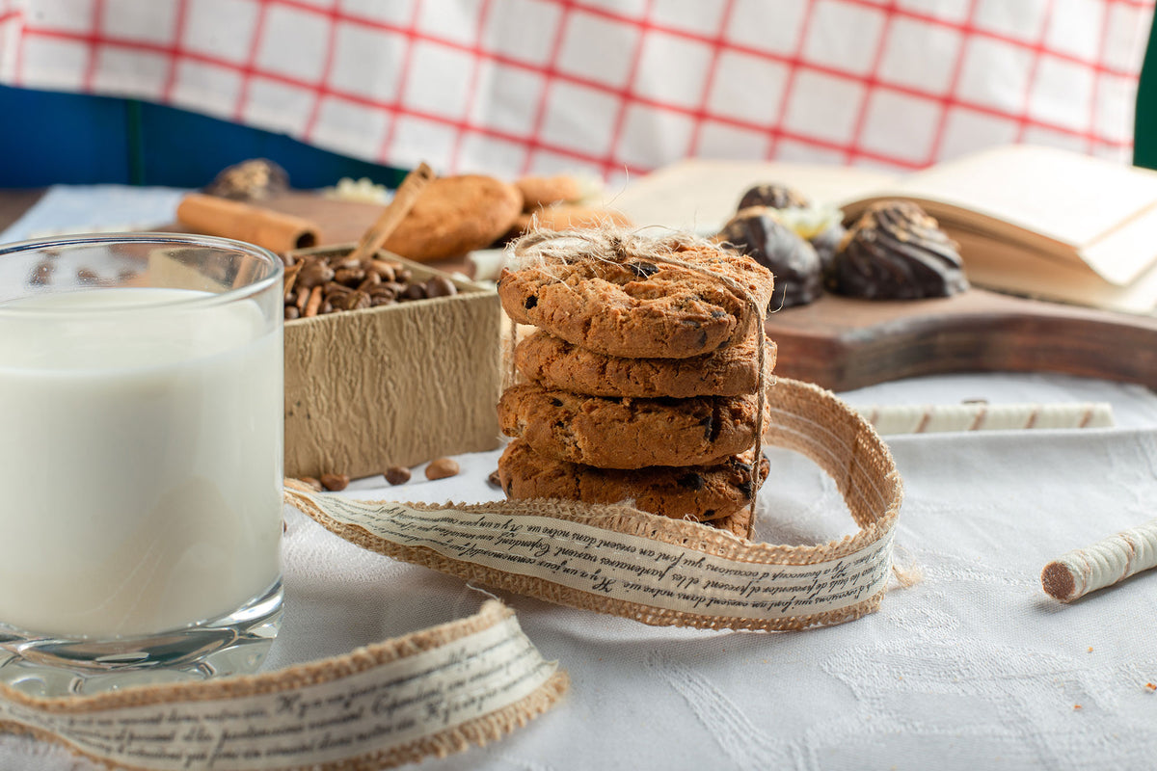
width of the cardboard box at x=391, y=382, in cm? Close to 6.5 cm.
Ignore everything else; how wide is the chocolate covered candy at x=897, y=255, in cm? Close to 4.3 cm.
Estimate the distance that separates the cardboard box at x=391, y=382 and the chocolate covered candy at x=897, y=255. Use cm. It comes to 20.0 cm.
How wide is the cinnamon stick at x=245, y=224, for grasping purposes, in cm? 1.3 cm, roughly.
